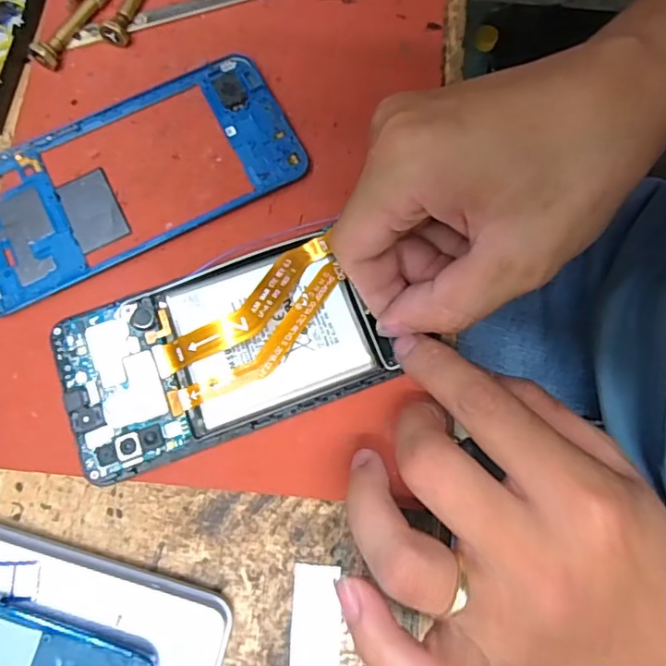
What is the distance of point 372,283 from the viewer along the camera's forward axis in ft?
0.728

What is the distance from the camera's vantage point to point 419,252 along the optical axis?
231mm

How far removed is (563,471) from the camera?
19.1cm

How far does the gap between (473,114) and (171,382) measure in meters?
0.154

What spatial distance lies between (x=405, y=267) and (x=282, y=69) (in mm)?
123

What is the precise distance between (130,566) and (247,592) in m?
0.047

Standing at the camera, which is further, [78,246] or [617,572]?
[78,246]

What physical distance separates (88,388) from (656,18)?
0.823 ft

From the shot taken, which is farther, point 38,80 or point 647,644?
point 38,80

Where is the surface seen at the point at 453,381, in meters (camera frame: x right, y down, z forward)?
(0.043, 0.017, 0.213)

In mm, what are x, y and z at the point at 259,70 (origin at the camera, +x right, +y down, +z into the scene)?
(-37, -129, 269)

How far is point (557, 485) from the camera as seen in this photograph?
0.622 ft

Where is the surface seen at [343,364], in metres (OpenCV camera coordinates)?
(0.004, 0.012, 0.238)

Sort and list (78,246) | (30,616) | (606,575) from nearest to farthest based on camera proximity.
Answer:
(606,575) < (30,616) < (78,246)

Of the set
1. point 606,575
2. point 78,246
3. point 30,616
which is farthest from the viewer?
point 78,246

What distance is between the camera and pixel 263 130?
0.861 ft

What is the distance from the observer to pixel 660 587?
0.196 metres

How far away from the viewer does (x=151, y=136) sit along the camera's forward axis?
260 mm

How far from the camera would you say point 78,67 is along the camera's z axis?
0.263 m

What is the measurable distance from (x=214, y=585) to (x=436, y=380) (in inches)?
4.69

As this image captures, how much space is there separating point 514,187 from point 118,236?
0.169m

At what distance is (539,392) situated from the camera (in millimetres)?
231

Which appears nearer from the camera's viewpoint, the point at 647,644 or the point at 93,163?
the point at 647,644
